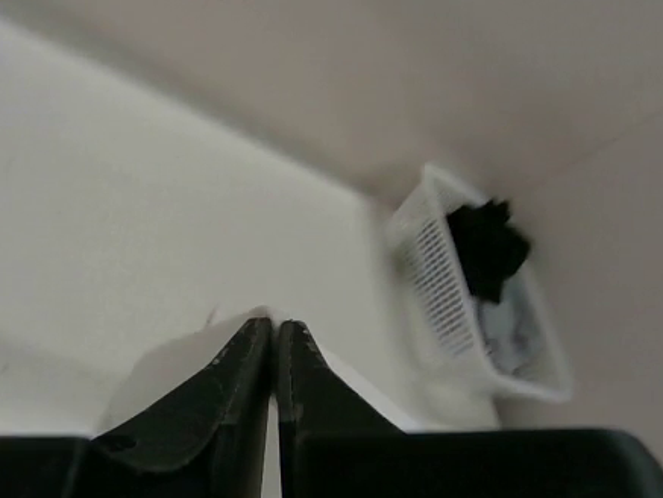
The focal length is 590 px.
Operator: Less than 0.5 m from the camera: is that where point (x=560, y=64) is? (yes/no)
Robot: No.
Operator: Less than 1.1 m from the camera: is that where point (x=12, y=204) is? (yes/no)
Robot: Yes.
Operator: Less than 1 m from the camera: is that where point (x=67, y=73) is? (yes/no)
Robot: Yes.
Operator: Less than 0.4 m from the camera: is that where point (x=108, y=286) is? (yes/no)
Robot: No.
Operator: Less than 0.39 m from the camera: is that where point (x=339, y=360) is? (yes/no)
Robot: No.
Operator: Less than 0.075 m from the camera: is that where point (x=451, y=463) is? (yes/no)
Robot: Yes.
